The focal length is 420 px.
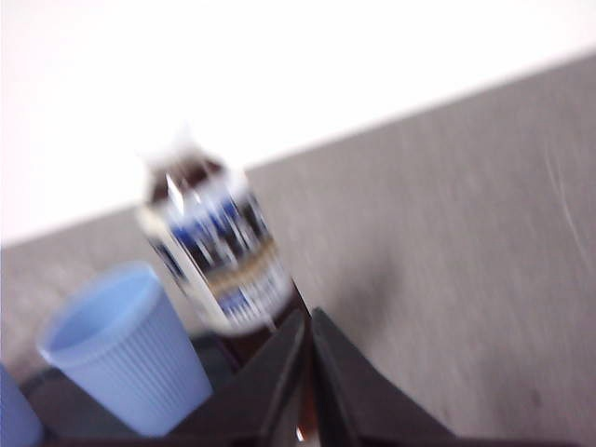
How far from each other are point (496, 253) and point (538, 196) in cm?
9.1

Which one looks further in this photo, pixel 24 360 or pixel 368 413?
pixel 24 360

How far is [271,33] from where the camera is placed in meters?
0.639

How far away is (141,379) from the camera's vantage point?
26.9 centimetres

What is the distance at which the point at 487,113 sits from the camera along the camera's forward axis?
60.2 cm

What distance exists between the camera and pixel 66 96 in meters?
0.706

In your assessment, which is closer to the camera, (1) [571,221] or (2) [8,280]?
(1) [571,221]

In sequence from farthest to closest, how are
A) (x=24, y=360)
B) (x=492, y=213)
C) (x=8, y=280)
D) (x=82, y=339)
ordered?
(x=8, y=280) > (x=24, y=360) > (x=492, y=213) > (x=82, y=339)

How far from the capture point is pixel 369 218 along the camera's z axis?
18.72 inches

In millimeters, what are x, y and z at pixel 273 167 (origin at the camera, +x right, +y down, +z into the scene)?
(-55, -95, 723)

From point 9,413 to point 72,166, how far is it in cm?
55.3

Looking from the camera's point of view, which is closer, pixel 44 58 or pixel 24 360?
pixel 24 360

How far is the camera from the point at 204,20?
0.632m

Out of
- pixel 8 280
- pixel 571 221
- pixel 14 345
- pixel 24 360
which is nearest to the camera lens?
pixel 571 221

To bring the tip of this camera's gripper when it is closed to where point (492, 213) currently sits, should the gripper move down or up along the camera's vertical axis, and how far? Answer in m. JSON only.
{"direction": "up", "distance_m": 0.038}

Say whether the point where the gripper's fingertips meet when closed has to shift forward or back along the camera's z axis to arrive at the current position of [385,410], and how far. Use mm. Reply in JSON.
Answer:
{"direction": "back", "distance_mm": 51}

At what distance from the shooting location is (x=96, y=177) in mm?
794

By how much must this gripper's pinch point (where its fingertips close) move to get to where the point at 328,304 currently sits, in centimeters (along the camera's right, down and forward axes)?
(1.9, 4.4, 25.3)

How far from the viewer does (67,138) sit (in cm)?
75.1

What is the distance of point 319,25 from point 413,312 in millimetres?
476

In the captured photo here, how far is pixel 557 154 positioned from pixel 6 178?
902mm

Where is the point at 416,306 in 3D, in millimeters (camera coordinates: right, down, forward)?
(89, 68, 336)

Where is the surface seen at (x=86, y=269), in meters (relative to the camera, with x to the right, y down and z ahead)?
(-0.325, 0.071, 0.627)

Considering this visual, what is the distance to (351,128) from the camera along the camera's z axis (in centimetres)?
71.8

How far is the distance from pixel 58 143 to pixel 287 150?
411 millimetres

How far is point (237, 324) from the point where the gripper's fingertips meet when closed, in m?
0.116

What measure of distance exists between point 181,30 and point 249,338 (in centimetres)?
56.3
